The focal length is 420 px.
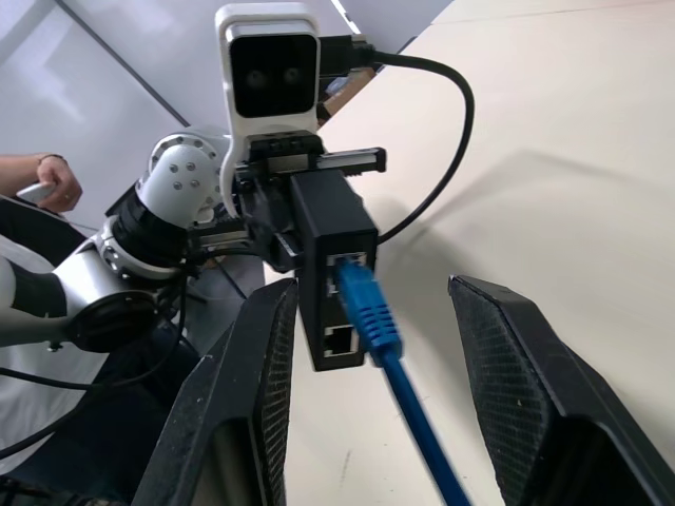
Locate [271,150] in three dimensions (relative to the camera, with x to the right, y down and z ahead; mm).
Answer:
(-27, -46, 184)

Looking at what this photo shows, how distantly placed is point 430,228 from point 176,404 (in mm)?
281

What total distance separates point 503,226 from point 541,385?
235mm

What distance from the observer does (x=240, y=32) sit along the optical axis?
157mm

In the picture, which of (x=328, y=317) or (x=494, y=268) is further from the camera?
(x=494, y=268)

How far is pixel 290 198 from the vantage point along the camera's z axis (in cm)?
16.0

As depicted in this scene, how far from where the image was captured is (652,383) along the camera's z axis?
0.166m

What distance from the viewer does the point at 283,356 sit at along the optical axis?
0.077 meters

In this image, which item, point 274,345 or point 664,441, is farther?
point 664,441

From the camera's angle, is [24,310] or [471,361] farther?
[24,310]

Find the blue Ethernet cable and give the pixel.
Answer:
(369, 317)

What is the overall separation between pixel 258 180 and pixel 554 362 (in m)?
0.138

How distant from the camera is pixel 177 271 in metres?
0.326

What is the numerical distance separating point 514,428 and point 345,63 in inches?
6.72

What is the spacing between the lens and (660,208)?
0.710 feet

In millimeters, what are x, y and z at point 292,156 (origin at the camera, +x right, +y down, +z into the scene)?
(-17, -43, 185)

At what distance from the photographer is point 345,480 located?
8.81 inches

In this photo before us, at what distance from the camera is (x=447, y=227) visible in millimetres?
311
